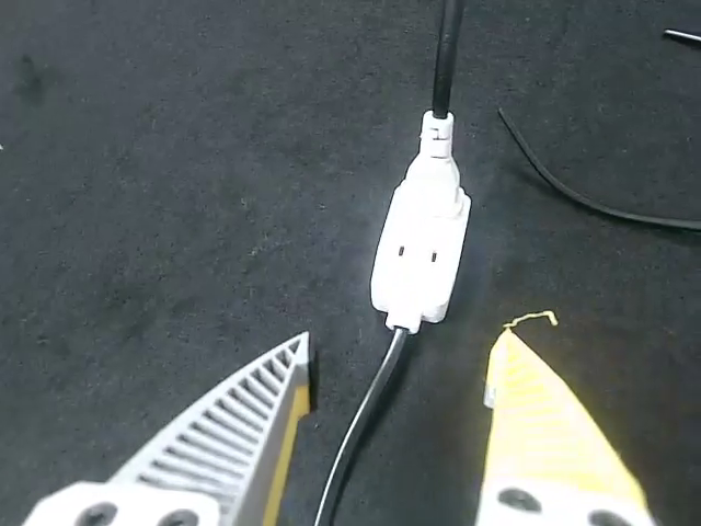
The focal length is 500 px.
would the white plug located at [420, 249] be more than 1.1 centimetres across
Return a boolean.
True
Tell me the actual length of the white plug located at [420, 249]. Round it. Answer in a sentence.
Judging from the image, the white plug located at [420, 249] is about 7 centimetres long.
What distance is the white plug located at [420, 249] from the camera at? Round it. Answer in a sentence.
Measured from the camera, the white plug located at [420, 249] is 18 centimetres away.
